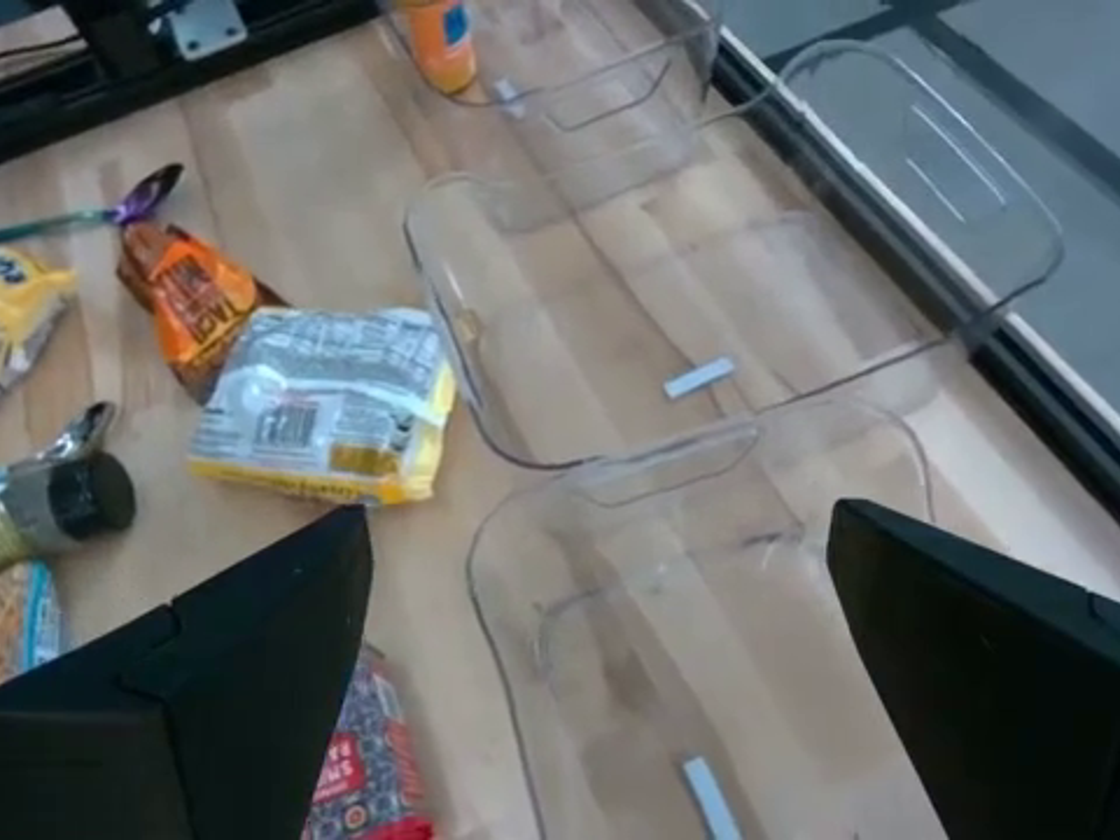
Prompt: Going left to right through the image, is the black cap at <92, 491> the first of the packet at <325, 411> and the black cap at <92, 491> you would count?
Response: Yes.

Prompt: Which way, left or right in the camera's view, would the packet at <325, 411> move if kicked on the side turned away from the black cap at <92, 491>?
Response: Left.

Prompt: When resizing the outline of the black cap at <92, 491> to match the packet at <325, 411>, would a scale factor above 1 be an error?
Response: No.

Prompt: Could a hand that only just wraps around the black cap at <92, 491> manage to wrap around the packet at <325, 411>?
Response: No.

